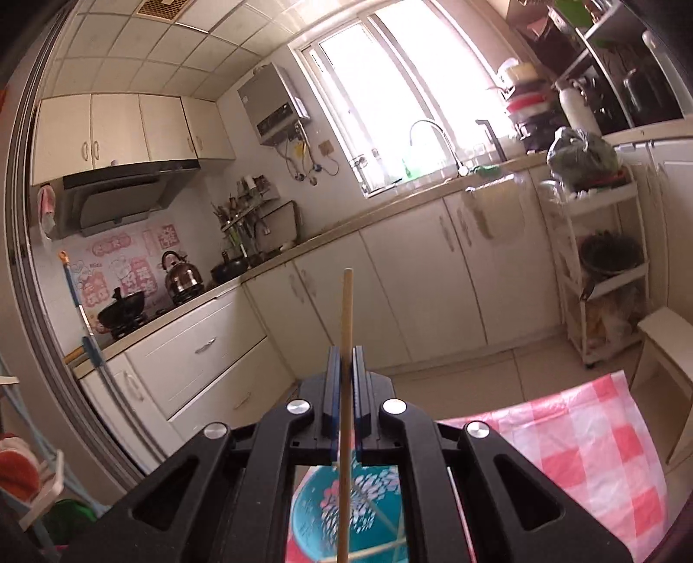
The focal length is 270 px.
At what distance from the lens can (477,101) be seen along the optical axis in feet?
3.754

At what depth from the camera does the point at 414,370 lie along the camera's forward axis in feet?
4.106

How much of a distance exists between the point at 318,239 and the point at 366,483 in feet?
3.485

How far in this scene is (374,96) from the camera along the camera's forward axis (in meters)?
1.372

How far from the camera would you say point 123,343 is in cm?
75.2

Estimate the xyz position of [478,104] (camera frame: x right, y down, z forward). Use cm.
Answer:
(78.3, -110.3, 114.8)

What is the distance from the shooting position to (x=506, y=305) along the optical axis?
96.7 centimetres

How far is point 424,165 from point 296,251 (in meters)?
0.900

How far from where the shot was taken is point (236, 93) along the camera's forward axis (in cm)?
156.8

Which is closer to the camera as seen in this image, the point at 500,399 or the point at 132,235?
the point at 500,399

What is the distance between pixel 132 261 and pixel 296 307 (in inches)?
44.85

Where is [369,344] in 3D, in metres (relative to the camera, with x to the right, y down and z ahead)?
(0.110, 0.264, 1.283)

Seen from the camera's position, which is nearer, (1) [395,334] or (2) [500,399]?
(2) [500,399]

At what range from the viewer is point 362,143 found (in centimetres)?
150.9

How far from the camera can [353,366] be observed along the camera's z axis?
10.7cm

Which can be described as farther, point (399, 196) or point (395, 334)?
point (399, 196)

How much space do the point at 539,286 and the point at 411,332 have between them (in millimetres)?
612
